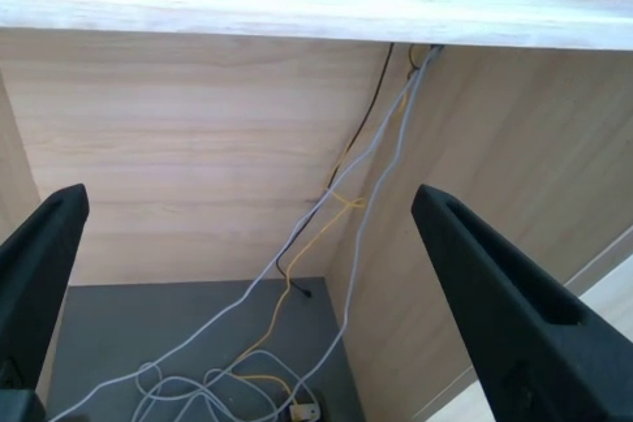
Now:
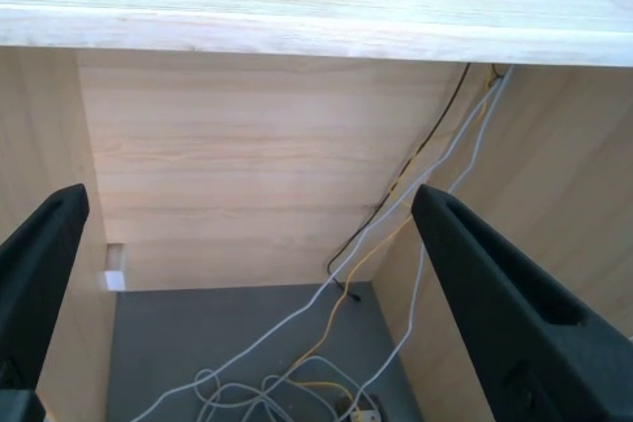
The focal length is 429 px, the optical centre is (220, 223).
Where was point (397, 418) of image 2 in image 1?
[338, 412]
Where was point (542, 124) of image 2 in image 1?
[453, 116]
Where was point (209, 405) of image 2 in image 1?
[148, 398]
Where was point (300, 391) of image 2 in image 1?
[241, 384]
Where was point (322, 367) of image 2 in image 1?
[266, 361]
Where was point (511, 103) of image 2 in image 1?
[429, 96]
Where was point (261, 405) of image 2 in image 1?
[200, 398]
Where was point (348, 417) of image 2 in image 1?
[286, 410]
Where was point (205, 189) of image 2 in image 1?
[141, 182]
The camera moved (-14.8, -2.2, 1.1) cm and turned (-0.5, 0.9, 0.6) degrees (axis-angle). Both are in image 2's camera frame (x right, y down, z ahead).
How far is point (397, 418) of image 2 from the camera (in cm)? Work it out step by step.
Same point in image 1: (338, 412)
Lens distortion: small
Corrected for the turn = (338, 412) rotated by (0.5, -0.9, -0.6) degrees = (332, 406)
Parallax in x = 332 − 397 = -65 px
Pixels from centre = 332 − 220 = 112 px
Depth = (focal length × move right − pixels from centre × move ahead) / parallax = (429 × (-14.8) − 112 × 1.1) / (-65) = (-6349.2 − 123.2) / (-65) = -6472.4 / (-65) = 99.6 cm
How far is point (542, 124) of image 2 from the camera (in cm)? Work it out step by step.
Same point in image 1: (453, 116)
Lens distortion: small
Corrected for the turn = (453, 116) rotated by (0.5, -0.9, -0.6) degrees = (444, 111)
Parallax in x = 444 − 542 = -98 px
Pixels from centre = 444 − 220 = 224 px
Depth = (focal length × move right − pixels from centre × move ahead) / parallax = (429 × (-14.8) − 224 × 1.1) / (-98) = (-6349.2 − 246.4) / (-98) = -6595.6 / (-98) = 67.3 cm
